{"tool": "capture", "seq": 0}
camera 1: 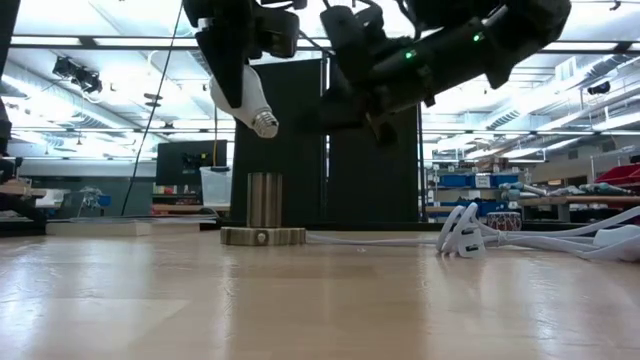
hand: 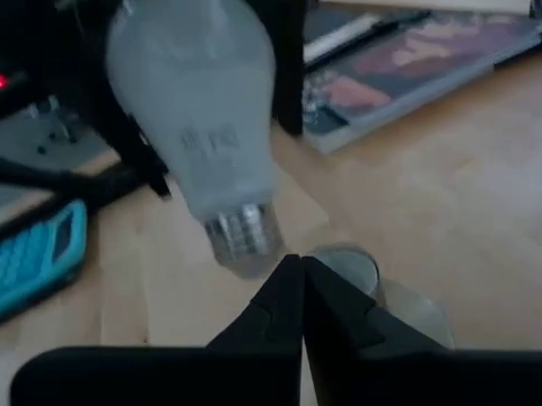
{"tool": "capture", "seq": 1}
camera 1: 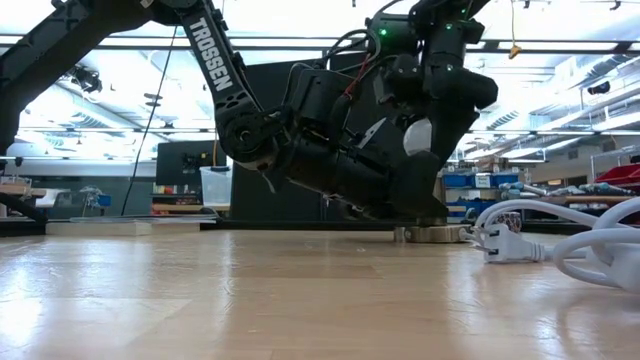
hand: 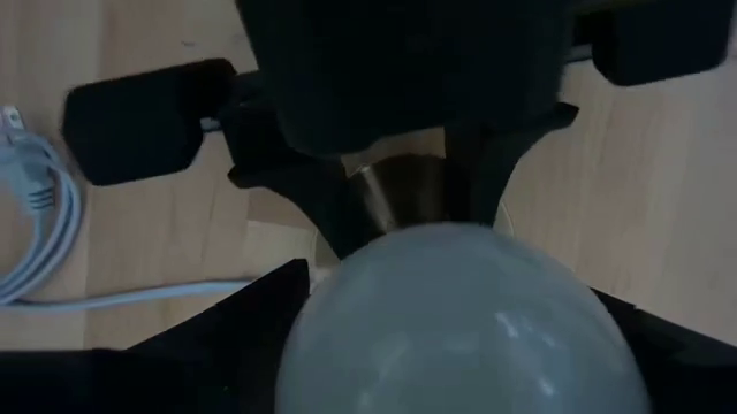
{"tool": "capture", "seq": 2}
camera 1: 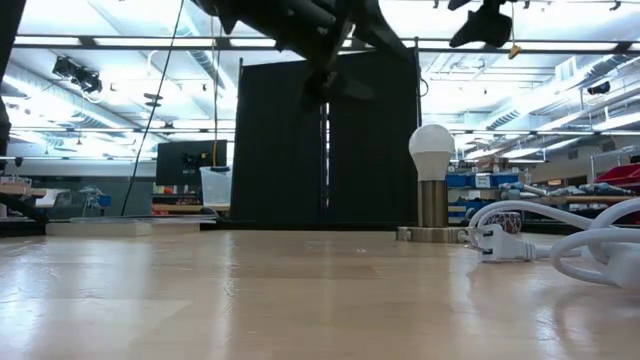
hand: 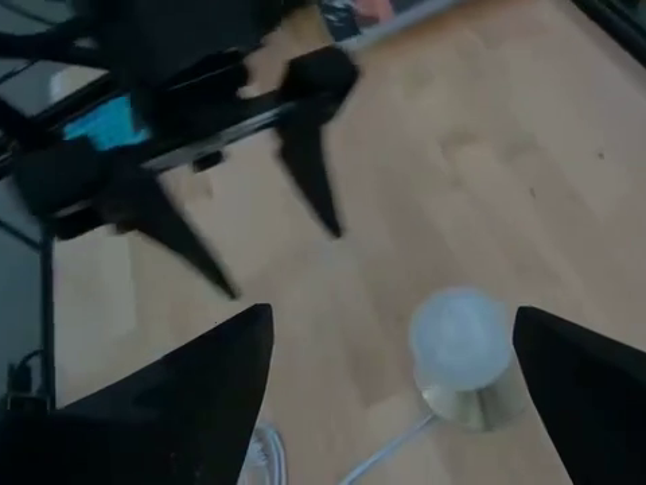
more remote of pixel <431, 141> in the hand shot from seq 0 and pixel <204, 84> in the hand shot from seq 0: pixel <431, 141> in the hand shot from seq 0
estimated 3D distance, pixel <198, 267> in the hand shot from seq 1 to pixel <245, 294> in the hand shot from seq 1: 14.0 centimeters
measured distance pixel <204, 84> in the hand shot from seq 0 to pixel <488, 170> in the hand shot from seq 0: 25.5 centimeters
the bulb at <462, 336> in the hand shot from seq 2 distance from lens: 24.7 centimeters
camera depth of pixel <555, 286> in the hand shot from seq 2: 36.9 centimeters
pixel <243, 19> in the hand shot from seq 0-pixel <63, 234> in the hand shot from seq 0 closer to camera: pixel <243, 19> in the hand shot from seq 0
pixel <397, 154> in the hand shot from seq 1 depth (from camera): 18.8 centimeters
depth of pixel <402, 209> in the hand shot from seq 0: 29.0 centimeters
